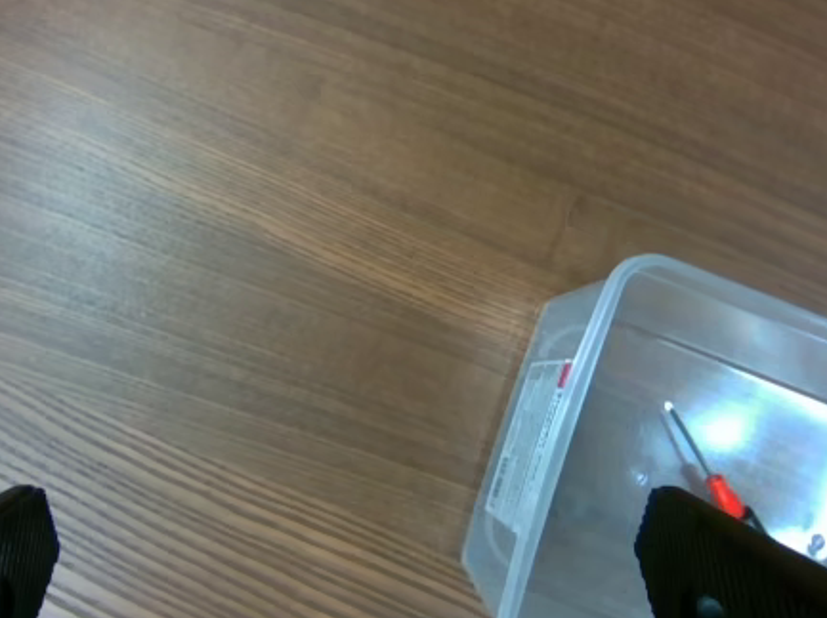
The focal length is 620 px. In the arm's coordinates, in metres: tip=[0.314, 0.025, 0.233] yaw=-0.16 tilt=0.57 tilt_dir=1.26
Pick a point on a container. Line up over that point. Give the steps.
Container: pixel (820, 411)
Where the gripper would land: (308, 405)
Gap right in the picture ≈ 0.309 m
Gap up in the picture ≈ -0.004 m
Picture right, in the arm's axes = (cos(yaw), sin(yaw)) = (cos(-0.16), sin(-0.16)) = (0.987, -0.159)
Picture up, in the arm's axes = (-sin(yaw), cos(yaw)) = (0.159, 0.987)
Move = gap right · picture right + gap up · picture up = 0.309 · (0.987, -0.159) + (-0.004) · (0.159, 0.987) = (0.304, -0.053) m
Goal = tip + move = (0.314, 0.025) + (0.304, -0.053) = (0.618, -0.028) m
Distance to move = √(0.304² + (-0.053)²) = 0.309 m
Already lined up (within 0.02 m)? 0.309 ≥ 0.02, so no
